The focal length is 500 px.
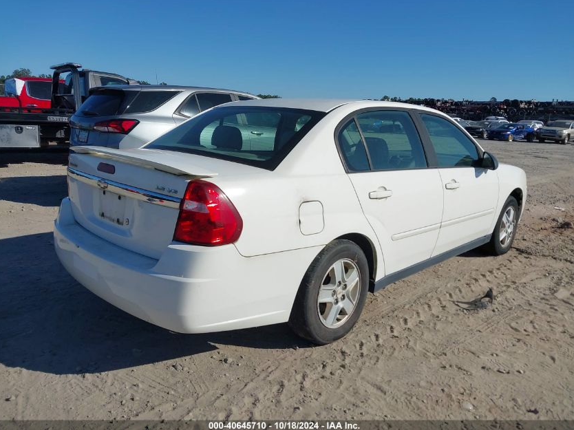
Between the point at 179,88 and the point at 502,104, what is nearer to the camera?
the point at 179,88

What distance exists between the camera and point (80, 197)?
11.5ft

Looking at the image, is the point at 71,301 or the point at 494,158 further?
the point at 494,158

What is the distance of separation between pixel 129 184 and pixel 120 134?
13.3ft

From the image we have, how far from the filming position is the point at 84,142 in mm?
7004

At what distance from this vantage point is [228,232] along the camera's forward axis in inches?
106

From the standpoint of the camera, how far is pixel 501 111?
54.3m

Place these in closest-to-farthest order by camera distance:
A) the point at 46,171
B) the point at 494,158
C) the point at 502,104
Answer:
1. the point at 494,158
2. the point at 46,171
3. the point at 502,104

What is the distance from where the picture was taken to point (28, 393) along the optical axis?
2746 mm

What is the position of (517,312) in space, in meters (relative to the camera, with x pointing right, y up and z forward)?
(1.86, -0.79, 4.05)

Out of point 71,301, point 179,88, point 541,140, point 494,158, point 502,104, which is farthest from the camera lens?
point 502,104

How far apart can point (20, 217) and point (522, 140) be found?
36.5m

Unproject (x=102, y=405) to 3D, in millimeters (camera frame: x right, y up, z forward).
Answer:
(-982, -1012, 2668)

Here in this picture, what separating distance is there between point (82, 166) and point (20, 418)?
1631mm

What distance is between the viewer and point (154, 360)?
3152 mm

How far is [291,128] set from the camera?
3.48m

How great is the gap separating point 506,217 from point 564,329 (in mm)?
1980

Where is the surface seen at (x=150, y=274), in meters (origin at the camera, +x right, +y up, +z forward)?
(-0.74, -0.32, 2.72)

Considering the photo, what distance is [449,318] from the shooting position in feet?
12.8

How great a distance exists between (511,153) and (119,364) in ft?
74.8

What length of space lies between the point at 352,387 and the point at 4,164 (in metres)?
11.2

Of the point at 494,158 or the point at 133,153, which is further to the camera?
the point at 494,158

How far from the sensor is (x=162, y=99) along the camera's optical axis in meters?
7.20
